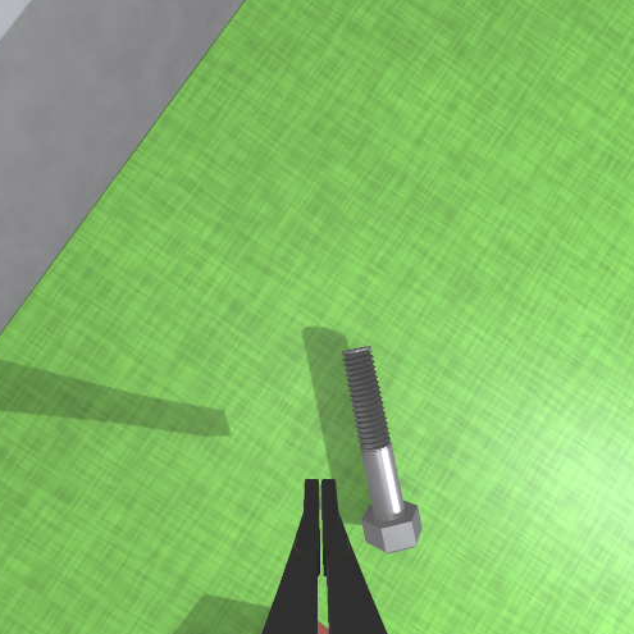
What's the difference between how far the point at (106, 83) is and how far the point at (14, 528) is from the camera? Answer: 34.1 cm
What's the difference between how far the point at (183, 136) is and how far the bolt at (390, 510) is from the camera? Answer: 2.6 cm
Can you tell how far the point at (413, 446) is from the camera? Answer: 19.3 cm
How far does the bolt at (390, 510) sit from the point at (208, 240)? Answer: 16.1 cm
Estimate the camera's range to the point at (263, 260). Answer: 19.4 cm
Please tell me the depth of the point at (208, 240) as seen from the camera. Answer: 19.3 cm
